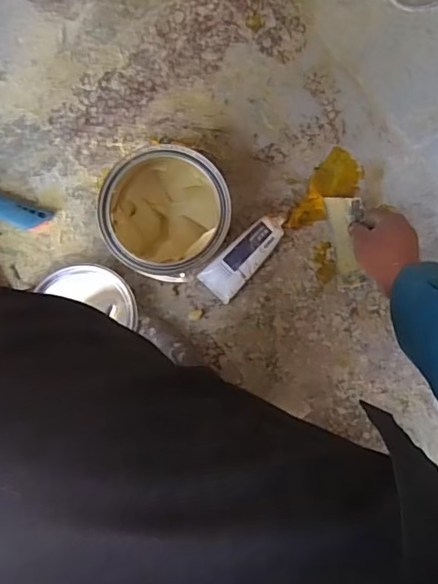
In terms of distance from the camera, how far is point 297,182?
73.8 cm

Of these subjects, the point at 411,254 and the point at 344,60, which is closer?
the point at 411,254

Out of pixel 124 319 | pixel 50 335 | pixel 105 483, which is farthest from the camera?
pixel 124 319

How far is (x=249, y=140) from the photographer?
28.88 inches

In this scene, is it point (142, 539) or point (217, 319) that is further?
point (217, 319)

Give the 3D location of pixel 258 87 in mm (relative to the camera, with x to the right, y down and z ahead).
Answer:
(59, -304, 730)

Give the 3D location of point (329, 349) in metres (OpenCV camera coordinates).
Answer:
(0.165, 0.081, 0.756)

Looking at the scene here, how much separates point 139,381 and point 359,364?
52.0 cm

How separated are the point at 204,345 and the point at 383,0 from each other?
584 mm

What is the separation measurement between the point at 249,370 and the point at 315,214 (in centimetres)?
24.7

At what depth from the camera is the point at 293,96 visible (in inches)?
28.87

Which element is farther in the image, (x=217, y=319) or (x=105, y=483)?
(x=217, y=319)

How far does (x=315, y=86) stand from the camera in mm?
732

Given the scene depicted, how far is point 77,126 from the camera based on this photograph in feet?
2.400

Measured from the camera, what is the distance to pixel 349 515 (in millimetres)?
306

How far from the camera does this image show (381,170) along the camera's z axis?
0.740m

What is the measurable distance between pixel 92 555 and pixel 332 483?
136 mm

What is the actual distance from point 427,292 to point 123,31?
22.06 inches

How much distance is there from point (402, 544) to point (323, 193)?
20.67 inches

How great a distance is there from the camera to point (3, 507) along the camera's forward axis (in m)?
0.257

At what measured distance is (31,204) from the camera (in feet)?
2.417

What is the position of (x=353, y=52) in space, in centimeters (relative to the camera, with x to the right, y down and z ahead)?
(20.5, -36.3, 72.9)

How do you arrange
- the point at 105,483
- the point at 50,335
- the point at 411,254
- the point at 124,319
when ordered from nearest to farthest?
the point at 105,483, the point at 50,335, the point at 411,254, the point at 124,319
